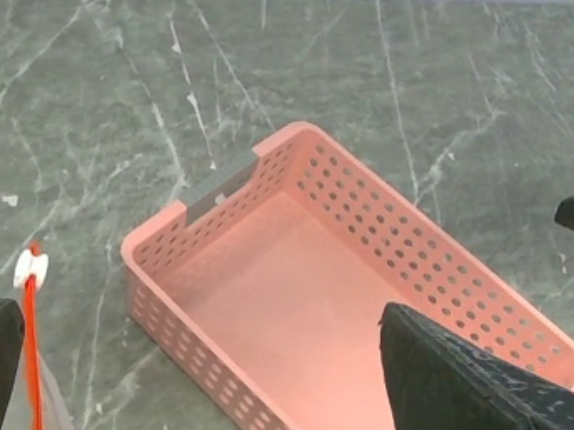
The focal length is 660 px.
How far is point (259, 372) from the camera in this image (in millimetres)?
492

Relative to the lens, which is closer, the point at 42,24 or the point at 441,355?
the point at 441,355

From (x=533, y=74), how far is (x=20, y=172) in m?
0.62

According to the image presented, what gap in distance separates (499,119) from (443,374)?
68.9cm

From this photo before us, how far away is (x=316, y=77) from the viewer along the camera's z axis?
711 mm

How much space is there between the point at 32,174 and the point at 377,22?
1.513 ft

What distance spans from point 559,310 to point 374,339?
0.20m

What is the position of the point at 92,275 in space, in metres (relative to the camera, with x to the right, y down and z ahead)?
(-0.153, 0.048, 0.500)

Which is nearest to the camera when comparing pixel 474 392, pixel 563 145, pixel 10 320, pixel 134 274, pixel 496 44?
pixel 474 392

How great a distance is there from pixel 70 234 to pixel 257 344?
174mm

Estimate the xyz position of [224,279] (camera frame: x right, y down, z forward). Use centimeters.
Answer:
(-5.2, 5.3, 53.0)

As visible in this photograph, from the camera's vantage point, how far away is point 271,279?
1.784 ft

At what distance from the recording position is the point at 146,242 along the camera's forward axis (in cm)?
44.1

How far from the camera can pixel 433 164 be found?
2.253 ft

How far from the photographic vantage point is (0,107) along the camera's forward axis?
0.57 metres

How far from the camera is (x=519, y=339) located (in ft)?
1.70

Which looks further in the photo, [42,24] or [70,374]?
[42,24]

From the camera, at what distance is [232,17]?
2.400 feet

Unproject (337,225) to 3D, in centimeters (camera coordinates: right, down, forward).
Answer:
(4.4, 1.0, 58.3)

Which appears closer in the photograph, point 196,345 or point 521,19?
point 196,345

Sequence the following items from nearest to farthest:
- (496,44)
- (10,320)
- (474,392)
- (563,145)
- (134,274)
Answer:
1. (474,392)
2. (10,320)
3. (134,274)
4. (563,145)
5. (496,44)

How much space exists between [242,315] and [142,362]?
8.8 cm

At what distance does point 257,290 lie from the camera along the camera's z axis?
1.750ft
